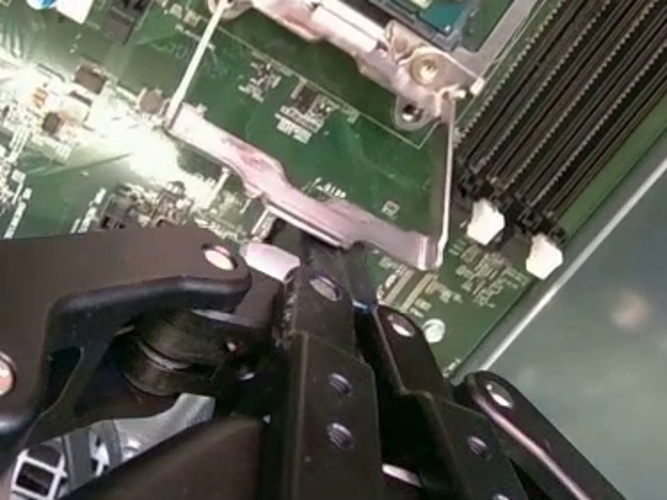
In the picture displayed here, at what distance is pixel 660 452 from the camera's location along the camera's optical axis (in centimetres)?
15.7

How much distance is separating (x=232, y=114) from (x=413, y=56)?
4.8 cm

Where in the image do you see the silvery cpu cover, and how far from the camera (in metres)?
(353,16), 0.174 metres

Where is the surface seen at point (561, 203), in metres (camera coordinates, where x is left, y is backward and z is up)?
(-0.063, -0.203, 0.013)

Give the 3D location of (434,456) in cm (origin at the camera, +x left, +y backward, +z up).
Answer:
(-1.3, -9.2, -2.7)

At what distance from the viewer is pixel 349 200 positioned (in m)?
0.200

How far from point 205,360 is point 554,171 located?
125 millimetres

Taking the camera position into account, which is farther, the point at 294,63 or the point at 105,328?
the point at 294,63

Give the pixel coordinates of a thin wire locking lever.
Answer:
[210,32]

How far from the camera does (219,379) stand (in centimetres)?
11.1

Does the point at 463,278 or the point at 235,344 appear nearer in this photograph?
the point at 235,344

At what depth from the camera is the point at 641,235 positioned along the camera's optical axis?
0.193 m

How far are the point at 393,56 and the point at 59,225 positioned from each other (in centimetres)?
10.2

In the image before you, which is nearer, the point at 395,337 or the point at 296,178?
the point at 395,337

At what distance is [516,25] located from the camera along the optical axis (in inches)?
7.15

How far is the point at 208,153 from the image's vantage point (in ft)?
0.606

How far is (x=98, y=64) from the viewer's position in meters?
0.177

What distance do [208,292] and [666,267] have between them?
0.123m

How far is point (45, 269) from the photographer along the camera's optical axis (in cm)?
8.6
